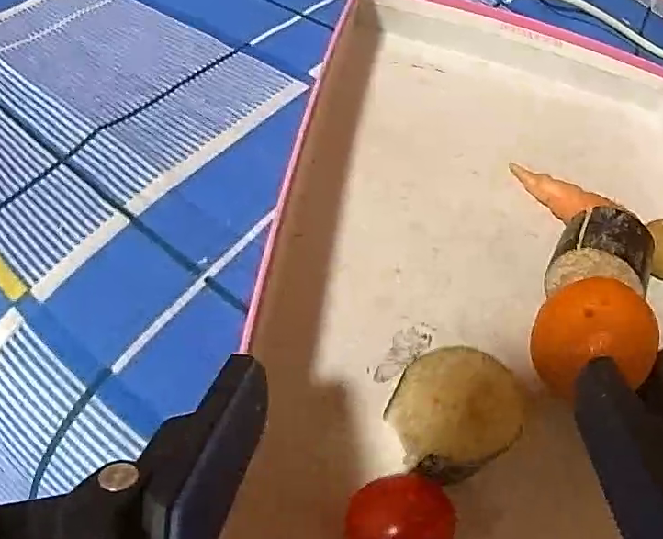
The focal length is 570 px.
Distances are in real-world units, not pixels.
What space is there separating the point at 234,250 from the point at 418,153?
8.7 centimetres

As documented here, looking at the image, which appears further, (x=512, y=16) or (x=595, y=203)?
(x=512, y=16)

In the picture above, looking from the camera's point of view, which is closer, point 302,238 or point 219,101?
point 302,238

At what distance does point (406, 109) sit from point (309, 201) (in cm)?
7.9

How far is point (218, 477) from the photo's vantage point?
0.272 ft

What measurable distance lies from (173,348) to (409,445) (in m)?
0.072

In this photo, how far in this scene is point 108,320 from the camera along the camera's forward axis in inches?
6.34

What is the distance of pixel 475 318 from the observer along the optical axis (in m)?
0.180

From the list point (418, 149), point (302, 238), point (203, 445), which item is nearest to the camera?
point (203, 445)

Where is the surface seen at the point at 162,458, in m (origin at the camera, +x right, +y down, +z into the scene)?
(-0.026, 0.029, 0.080)

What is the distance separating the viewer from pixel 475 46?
0.265 metres

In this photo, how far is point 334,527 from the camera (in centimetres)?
13.6

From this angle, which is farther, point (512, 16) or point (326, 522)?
point (512, 16)

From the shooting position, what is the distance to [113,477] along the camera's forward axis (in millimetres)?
76

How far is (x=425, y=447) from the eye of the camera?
131 mm

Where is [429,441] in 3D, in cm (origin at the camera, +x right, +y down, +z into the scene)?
(2.2, 4.2, 13.0)

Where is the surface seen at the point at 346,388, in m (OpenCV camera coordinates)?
(0.004, 0.034, 0.160)

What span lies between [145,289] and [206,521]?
105mm

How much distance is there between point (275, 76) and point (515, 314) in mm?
148

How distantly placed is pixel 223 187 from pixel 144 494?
0.140 metres

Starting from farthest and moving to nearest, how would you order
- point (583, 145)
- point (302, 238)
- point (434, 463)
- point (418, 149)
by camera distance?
point (583, 145), point (418, 149), point (302, 238), point (434, 463)

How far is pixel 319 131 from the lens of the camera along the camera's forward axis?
20.3 centimetres

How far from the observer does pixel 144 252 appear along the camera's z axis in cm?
17.7
